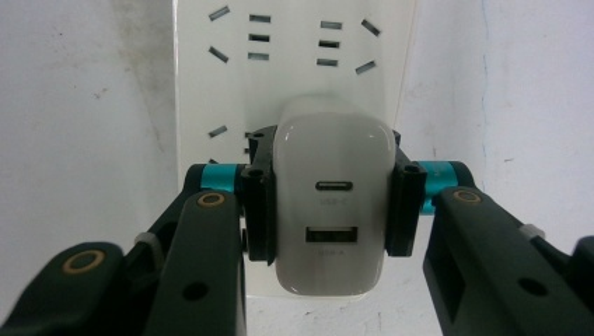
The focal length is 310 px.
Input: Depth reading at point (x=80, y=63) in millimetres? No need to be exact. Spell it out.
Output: One hundred thirty-seven millimetres
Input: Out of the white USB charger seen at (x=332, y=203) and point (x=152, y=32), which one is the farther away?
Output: Point (x=152, y=32)
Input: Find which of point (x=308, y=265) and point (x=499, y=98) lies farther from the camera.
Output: Point (x=499, y=98)
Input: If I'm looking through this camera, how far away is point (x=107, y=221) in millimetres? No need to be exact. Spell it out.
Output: One hundred sixty millimetres
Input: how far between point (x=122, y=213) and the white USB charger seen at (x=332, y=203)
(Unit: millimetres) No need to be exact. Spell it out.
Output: One hundred twenty-four millimetres
